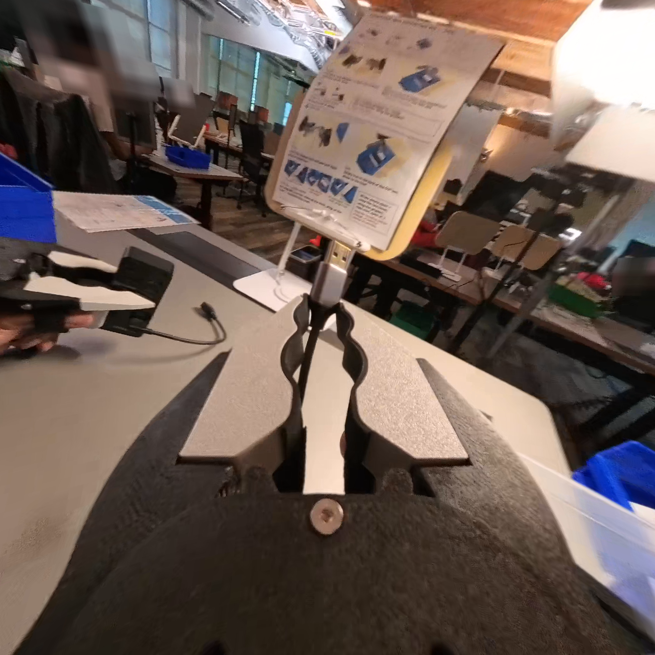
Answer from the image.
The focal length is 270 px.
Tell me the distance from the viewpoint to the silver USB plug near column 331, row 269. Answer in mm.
136 millimeters
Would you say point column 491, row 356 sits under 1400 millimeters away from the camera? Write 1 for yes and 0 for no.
1
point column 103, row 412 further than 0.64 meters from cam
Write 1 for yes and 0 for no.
0
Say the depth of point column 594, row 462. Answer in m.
0.464 meters
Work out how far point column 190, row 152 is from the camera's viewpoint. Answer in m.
2.321 meters
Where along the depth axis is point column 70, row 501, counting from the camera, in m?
0.230 meters
